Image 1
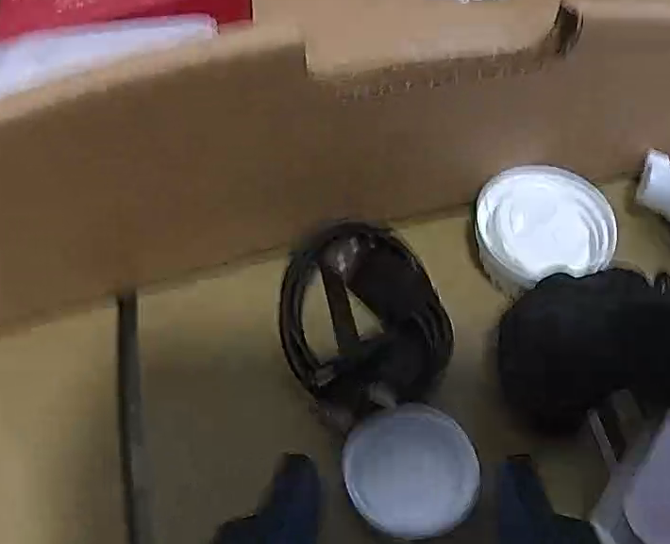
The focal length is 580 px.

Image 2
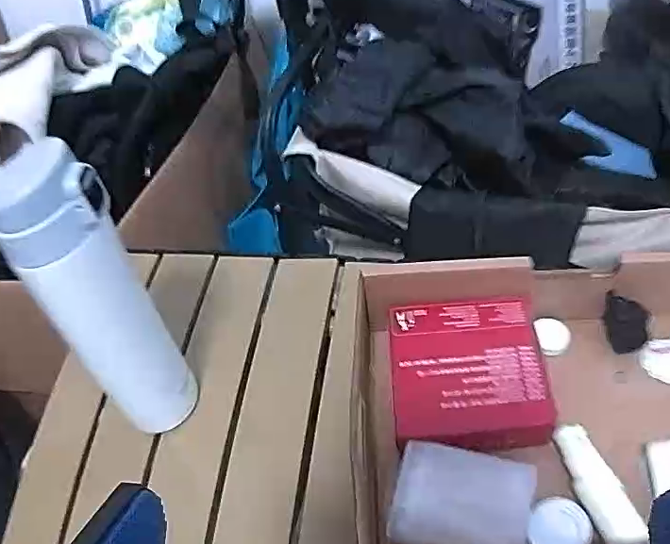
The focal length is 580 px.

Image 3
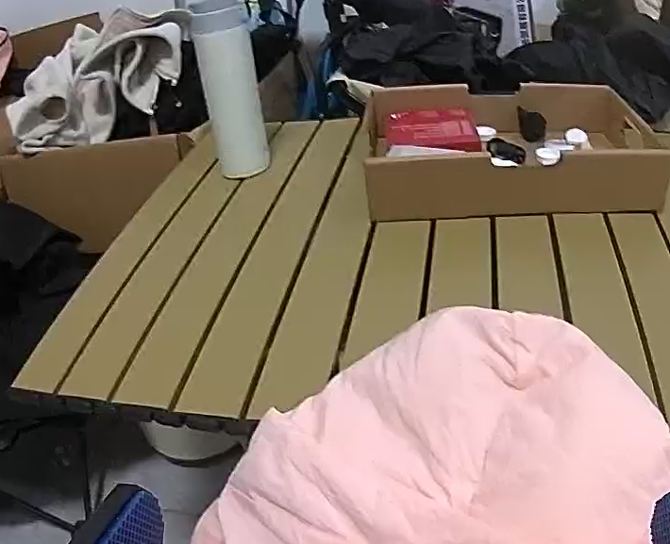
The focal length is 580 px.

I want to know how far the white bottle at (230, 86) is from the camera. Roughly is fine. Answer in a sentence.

Measured from the camera, the white bottle at (230, 86) is 62 centimetres away.

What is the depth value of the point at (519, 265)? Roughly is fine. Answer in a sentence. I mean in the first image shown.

The z-distance from the camera to the point at (519, 265) is 15 centimetres.

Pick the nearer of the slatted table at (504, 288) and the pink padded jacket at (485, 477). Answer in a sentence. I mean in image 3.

Of the two, the slatted table at (504, 288) and the pink padded jacket at (485, 477), the one nearest the camera is the pink padded jacket.

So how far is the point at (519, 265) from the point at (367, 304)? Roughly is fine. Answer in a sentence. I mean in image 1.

The distance from the point at (519, 265) to the point at (367, 304) is 4 centimetres.

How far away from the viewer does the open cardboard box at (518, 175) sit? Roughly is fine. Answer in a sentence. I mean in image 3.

The z-distance from the camera to the open cardboard box at (518, 175) is 52 centimetres.

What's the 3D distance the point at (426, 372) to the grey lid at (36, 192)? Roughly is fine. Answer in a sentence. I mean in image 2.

A string stretched from the point at (426, 372) to the grey lid at (36, 192) would measure 26 centimetres.

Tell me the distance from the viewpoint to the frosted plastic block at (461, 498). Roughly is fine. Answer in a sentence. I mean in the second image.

The frosted plastic block at (461, 498) sits 31 centimetres from the camera.

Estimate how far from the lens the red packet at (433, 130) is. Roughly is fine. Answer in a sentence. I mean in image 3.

The photo places the red packet at (433, 130) at a depth of 65 centimetres.

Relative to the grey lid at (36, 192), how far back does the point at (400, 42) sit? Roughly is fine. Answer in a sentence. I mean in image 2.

Along the depth axis, the point at (400, 42) lies beyond the grey lid at (36, 192) by 34 centimetres.

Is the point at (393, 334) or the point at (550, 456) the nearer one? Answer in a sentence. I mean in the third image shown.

Checking the point at (393, 334) against the point at (550, 456), the one with less depth is the point at (550, 456).

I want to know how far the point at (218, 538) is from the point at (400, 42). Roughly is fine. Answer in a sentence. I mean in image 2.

The distance of the point at (218, 538) from the point at (400, 42) is about 50 centimetres.

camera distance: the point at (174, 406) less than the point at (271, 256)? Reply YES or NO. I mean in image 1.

YES

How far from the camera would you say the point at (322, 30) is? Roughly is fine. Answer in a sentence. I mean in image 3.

In camera coordinates, the point at (322, 30) has a depth of 121 centimetres.

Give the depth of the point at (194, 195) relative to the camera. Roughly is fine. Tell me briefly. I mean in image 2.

The depth of the point at (194, 195) is 66 centimetres.

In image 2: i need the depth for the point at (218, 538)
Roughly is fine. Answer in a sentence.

The point at (218, 538) has a depth from the camera of 35 centimetres.

